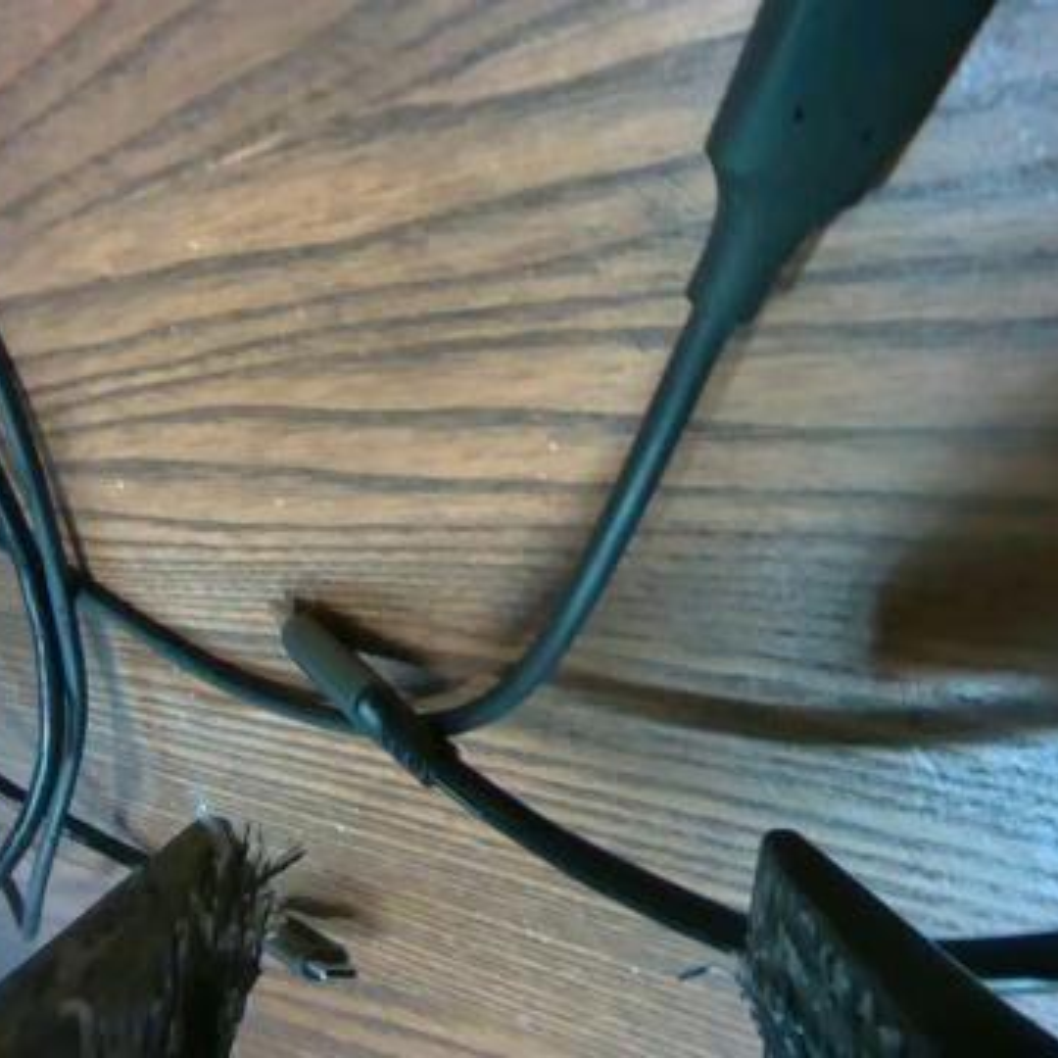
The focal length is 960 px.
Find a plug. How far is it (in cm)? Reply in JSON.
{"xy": [847, 60], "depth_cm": 7.2}
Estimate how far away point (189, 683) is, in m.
0.192
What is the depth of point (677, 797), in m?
0.132
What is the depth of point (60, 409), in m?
0.172
